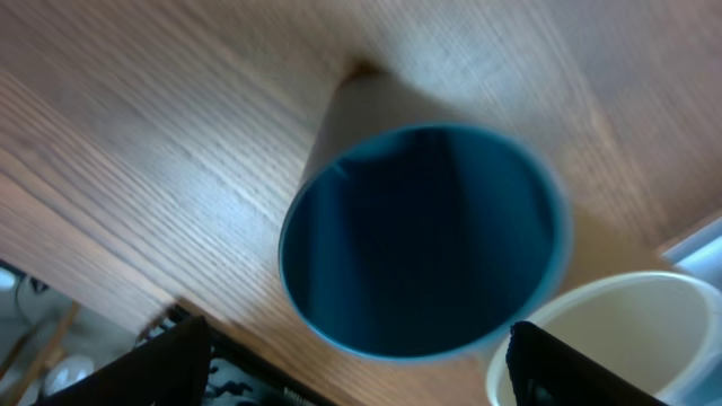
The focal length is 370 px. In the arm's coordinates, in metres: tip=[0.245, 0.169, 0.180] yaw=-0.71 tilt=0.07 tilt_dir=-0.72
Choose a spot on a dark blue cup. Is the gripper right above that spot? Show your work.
Dark blue cup: at (424, 249)
Going straight down, the gripper lands at: (342, 135)
Error right in the picture ≈ 0.038 m
Error up in the picture ≈ -0.028 m
Picture right, in the arm's axes = (cos(yaw), sin(yaw)) = (cos(-0.71), sin(-0.71)) = (0.758, -0.652)
Picture up, in the arm's axes = (-sin(yaw), cos(yaw)) = (0.652, 0.758)
Move = error right × picture right + error up × picture up = 0.038 × (0.758, -0.652) + (-0.028) × (0.652, 0.758) = (0.011, -0.046) m
New position = tip + move = (0.245, 0.169) + (0.011, -0.046) = (0.256, 0.123) m
Distance to move = √(0.011² + (-0.046)²) = 0.047 m
Lined up (within 0.02 m)? 0.047 ≥ 0.02, so no
